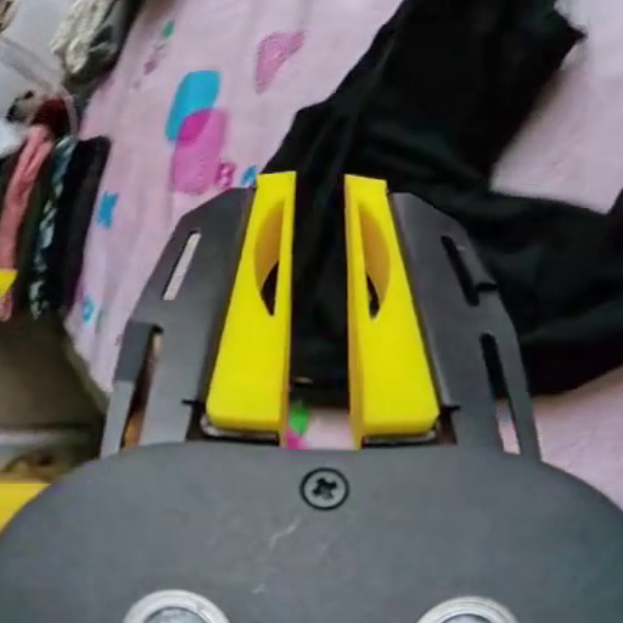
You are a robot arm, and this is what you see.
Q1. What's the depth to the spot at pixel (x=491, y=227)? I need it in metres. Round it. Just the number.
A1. 0.21

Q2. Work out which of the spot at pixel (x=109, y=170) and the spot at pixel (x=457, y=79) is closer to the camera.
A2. spot at pixel (x=457, y=79)

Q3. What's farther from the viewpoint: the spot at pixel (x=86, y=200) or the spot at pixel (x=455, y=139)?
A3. spot at pixel (x=86, y=200)

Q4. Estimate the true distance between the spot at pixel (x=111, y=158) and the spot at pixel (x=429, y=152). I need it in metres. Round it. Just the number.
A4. 0.60

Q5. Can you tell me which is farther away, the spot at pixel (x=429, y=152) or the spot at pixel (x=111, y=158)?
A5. spot at pixel (x=111, y=158)

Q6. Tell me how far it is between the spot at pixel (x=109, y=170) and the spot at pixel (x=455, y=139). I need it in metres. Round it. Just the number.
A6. 0.60

